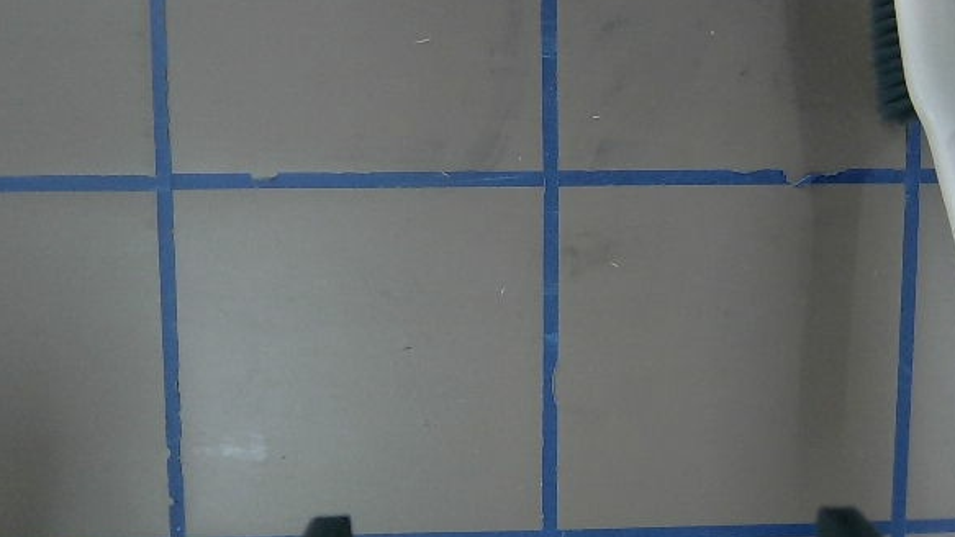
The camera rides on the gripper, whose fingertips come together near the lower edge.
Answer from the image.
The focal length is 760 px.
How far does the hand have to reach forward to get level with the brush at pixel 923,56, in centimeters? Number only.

30

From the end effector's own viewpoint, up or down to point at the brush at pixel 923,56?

up

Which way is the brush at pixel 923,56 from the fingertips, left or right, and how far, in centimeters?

right 22

